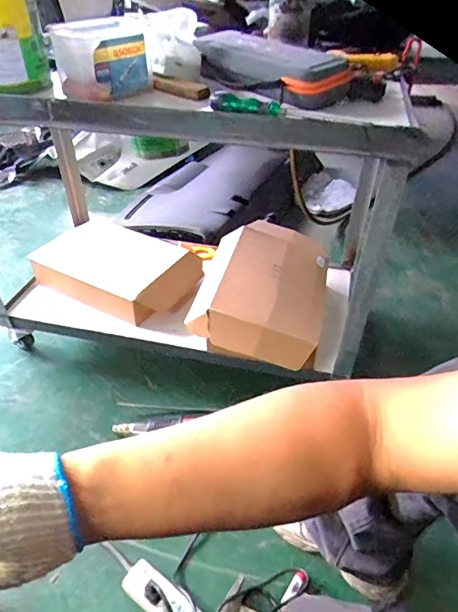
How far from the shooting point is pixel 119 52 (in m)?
0.764

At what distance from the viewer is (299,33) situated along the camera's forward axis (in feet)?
4.753

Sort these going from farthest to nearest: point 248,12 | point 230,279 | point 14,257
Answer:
point 248,12
point 14,257
point 230,279

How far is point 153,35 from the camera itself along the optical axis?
822 millimetres

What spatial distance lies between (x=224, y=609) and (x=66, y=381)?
0.673m

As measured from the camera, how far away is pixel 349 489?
1.137 feet

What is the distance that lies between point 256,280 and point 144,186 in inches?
45.60

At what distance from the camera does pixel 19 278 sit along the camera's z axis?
1.539m

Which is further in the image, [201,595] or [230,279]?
[230,279]

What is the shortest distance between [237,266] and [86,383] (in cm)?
49.5

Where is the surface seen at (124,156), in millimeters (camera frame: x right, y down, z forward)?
(-472, -673, 2068)

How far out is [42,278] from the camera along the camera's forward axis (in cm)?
122.5

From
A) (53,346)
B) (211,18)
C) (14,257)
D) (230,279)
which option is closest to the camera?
(230,279)

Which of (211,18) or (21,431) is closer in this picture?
(21,431)

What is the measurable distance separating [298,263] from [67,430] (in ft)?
2.299

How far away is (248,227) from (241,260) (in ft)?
0.468

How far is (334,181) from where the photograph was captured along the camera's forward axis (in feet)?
6.569

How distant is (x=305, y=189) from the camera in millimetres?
2084

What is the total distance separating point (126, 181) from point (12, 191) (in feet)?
1.642

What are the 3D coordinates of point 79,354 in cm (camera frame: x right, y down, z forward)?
(-40.0, 13.1, 122.5)

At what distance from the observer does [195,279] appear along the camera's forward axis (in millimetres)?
1247

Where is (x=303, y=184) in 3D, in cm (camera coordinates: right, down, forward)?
(33.3, -54.0, 203.3)

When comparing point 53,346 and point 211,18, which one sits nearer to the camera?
point 53,346
